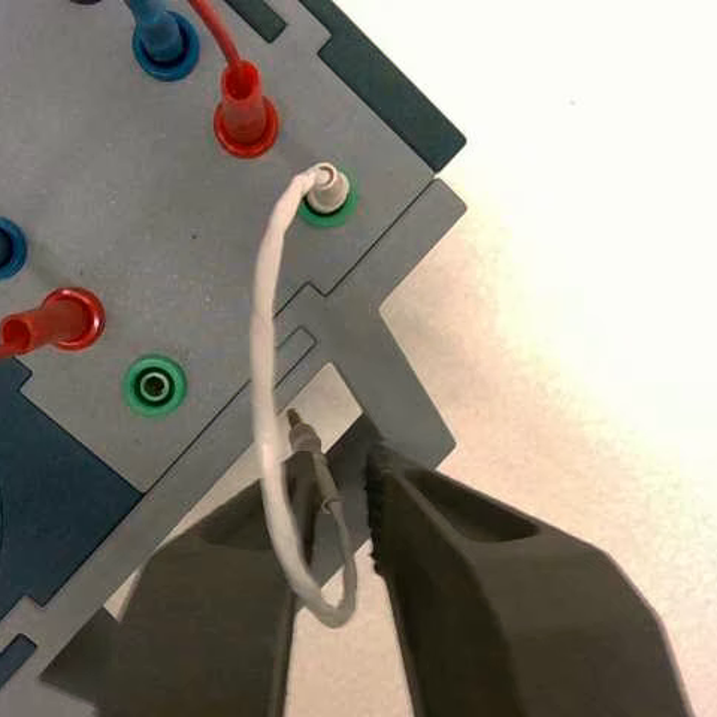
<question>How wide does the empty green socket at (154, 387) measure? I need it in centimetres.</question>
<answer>1.4 centimetres</answer>
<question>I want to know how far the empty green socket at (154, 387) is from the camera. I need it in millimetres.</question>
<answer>145 millimetres</answer>
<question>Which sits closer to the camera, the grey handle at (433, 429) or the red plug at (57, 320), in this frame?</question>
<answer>the red plug</answer>
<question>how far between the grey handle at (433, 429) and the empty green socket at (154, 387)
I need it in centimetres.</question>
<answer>6.6 centimetres</answer>
